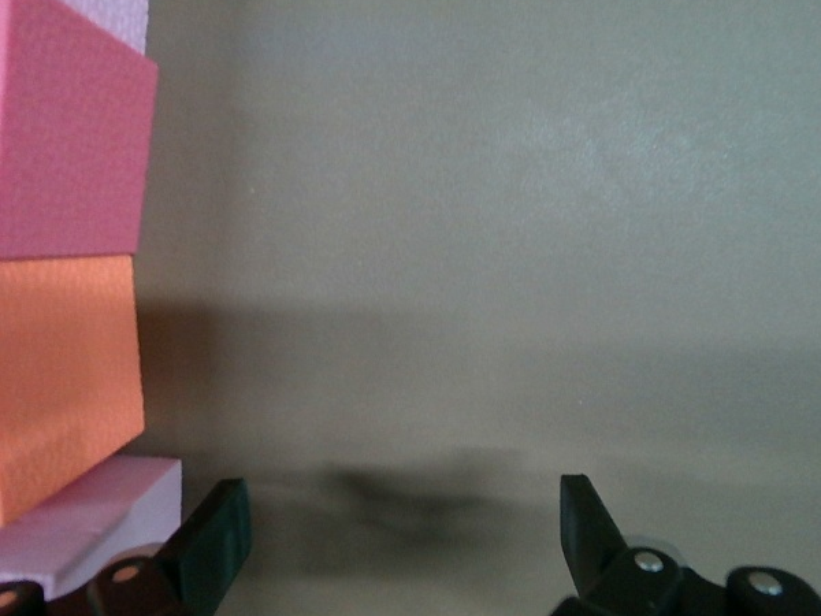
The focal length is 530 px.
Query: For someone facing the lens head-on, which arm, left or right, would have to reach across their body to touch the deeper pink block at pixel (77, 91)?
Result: left
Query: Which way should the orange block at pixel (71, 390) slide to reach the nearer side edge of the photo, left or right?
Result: left
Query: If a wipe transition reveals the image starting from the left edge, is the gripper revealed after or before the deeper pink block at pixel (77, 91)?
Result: after
